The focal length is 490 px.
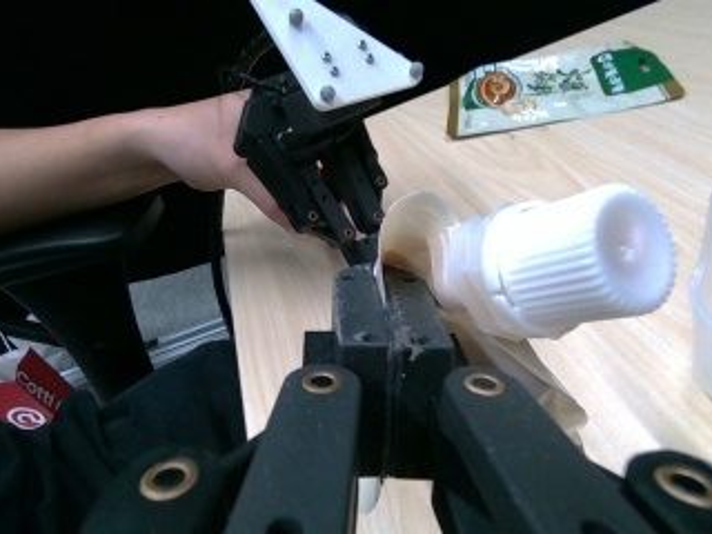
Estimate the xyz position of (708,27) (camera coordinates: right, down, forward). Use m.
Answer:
(0.332, -0.226, 0.475)

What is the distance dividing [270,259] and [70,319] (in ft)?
0.66

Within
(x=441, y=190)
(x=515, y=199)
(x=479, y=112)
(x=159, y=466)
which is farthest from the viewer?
(x=479, y=112)

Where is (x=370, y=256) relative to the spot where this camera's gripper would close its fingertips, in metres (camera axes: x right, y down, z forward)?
(0.006, -0.012, 0.163)

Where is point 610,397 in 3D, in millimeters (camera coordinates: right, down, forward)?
(113, 58, 222)

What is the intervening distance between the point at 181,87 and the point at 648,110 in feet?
2.57

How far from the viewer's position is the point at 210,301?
1.39 metres

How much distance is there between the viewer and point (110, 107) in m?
0.91

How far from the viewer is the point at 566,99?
0.43 metres

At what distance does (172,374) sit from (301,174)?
0.18m

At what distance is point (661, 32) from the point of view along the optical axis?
495 millimetres

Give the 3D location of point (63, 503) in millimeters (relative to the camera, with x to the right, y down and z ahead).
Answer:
(-164, 133, 259)

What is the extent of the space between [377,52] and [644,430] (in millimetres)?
207

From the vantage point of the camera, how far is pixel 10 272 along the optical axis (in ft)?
1.20

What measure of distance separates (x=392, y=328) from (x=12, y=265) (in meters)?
0.39

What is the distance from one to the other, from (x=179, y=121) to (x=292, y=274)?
0.424 ft

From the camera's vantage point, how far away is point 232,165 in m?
0.29

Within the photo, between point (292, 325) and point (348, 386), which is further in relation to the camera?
point (292, 325)

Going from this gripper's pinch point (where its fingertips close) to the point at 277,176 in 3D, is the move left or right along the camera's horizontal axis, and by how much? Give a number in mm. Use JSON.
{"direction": "left", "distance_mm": 45}

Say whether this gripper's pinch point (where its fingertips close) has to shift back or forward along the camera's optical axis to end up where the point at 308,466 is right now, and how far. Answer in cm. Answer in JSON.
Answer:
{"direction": "back", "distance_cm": 5.6}

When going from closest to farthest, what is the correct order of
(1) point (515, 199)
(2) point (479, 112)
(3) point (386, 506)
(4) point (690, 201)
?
(3) point (386, 506) → (4) point (690, 201) → (1) point (515, 199) → (2) point (479, 112)

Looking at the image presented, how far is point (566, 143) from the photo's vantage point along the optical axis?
0.39 meters

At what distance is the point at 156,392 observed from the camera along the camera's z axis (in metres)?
0.34

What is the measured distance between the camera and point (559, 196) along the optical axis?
1.114ft

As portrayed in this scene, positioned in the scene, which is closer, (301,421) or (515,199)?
(301,421)

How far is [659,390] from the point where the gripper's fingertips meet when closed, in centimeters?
17.5

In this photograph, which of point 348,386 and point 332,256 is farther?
point 332,256
